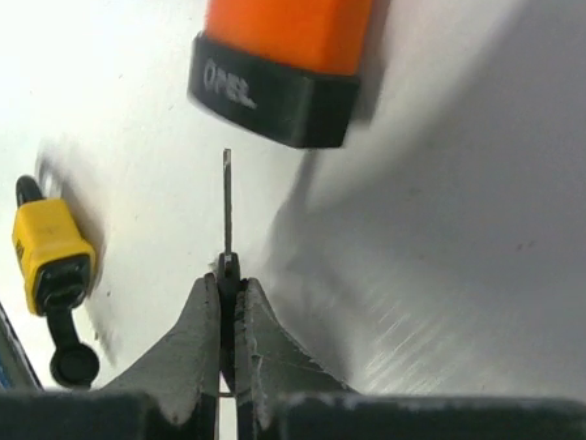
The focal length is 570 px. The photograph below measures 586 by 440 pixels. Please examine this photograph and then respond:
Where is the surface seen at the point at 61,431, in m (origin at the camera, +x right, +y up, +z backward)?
(-0.014, -0.012, -0.032)

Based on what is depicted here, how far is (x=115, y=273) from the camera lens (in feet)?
0.791

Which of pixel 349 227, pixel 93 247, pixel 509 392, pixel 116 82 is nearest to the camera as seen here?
pixel 509 392

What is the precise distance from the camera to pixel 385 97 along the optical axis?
0.128 metres

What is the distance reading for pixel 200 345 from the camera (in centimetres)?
9.5

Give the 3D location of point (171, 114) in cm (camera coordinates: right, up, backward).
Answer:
(-4.1, 3.5, -18.6)

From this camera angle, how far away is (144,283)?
22.4cm

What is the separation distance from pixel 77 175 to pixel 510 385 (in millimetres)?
197

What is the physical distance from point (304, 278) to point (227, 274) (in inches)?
1.14

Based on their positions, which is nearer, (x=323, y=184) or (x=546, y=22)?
(x=546, y=22)

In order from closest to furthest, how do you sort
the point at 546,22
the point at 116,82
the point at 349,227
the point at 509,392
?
1. the point at 546,22
2. the point at 509,392
3. the point at 349,227
4. the point at 116,82

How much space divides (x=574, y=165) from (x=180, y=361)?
77mm

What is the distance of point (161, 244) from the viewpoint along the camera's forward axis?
8.22 inches

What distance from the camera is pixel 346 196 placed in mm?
142

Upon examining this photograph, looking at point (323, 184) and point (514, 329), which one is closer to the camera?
point (514, 329)

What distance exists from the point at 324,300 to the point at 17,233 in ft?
0.519

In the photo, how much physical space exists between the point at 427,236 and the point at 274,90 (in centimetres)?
4.7

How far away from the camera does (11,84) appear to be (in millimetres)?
277

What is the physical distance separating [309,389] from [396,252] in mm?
64

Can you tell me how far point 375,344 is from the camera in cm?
14.7

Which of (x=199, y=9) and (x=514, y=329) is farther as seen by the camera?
(x=199, y=9)

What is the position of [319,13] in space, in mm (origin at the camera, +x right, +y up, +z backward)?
(5, 42, -116)

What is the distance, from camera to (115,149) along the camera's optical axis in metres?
0.218
